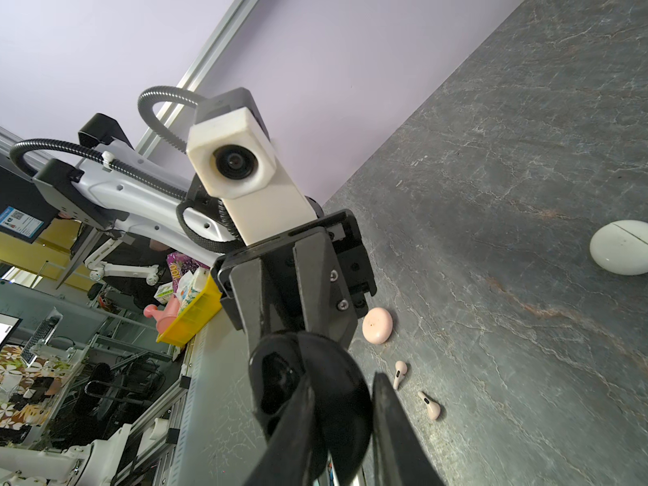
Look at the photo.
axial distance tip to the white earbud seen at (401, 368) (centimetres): 18
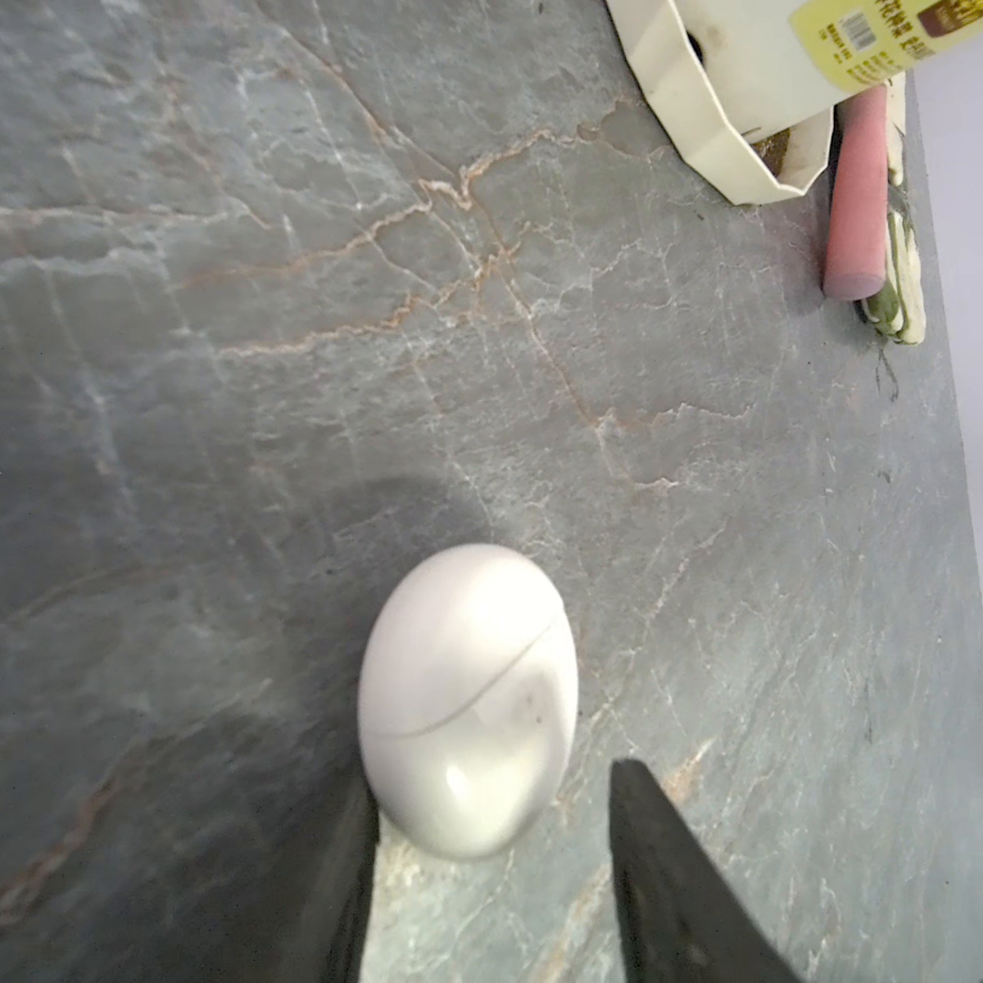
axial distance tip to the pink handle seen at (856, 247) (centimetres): 23
